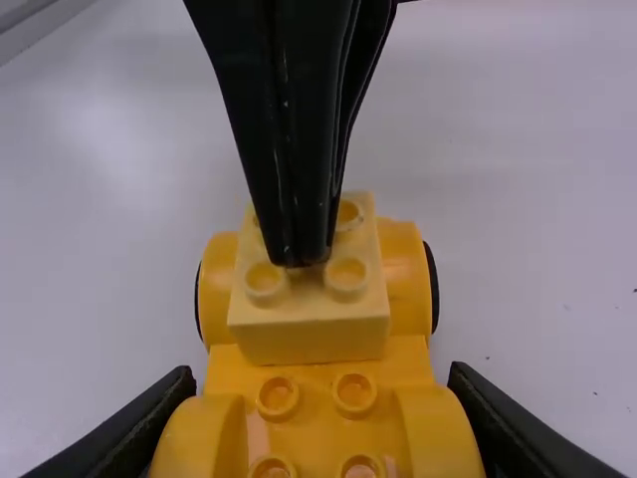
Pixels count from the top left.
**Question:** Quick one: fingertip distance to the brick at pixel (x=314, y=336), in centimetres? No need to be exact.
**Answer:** 2 centimetres

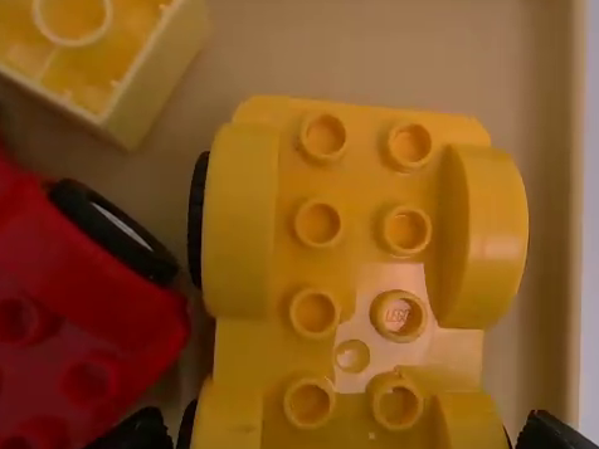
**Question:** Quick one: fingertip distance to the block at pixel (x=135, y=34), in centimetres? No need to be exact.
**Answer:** 8 centimetres

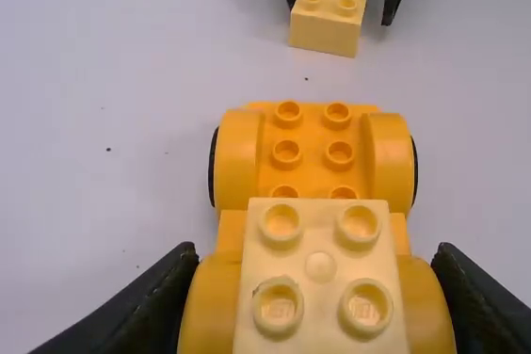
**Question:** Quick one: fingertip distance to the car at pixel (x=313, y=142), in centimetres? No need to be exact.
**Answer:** 4 centimetres

